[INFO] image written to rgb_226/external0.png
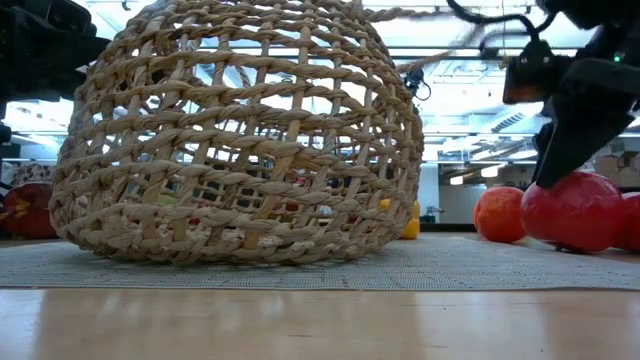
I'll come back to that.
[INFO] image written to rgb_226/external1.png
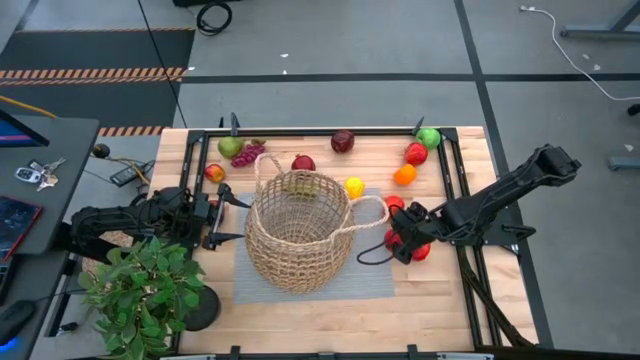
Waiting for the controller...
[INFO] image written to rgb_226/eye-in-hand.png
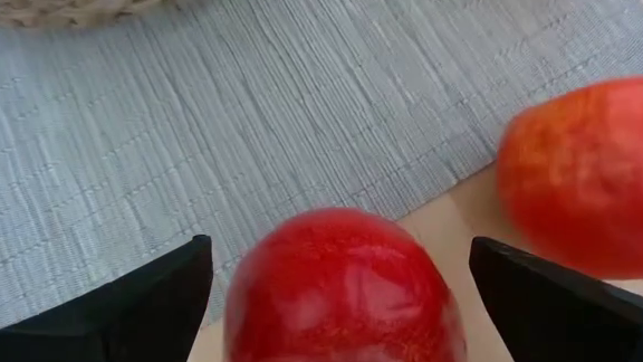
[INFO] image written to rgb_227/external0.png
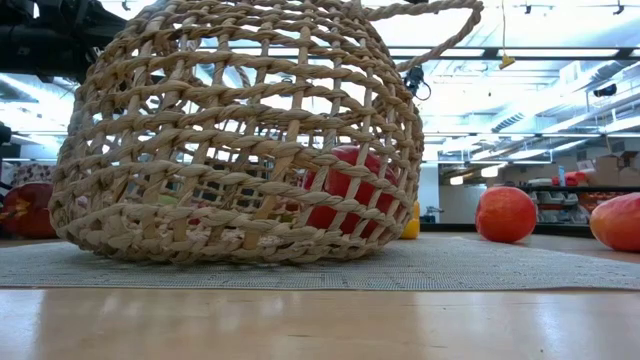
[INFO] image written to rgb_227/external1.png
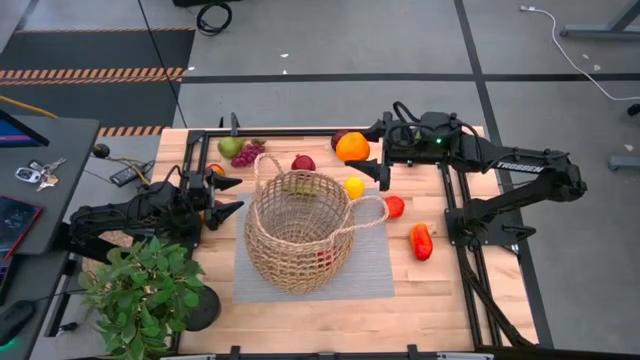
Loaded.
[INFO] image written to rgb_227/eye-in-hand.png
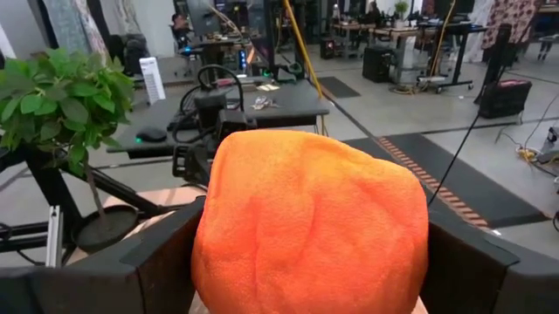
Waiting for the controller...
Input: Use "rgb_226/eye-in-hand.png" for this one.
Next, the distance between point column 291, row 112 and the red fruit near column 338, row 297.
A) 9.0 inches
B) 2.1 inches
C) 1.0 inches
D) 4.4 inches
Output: D
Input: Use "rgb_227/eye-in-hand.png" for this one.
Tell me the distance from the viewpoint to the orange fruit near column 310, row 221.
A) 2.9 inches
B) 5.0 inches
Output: A
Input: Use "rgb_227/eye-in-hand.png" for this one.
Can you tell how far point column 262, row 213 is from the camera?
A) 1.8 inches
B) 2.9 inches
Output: B
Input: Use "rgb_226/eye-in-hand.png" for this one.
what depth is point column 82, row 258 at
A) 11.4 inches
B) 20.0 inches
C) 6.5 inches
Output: C
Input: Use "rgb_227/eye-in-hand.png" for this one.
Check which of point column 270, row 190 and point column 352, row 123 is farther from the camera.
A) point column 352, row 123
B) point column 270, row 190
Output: A
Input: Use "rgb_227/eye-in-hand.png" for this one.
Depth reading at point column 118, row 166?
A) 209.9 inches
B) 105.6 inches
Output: B
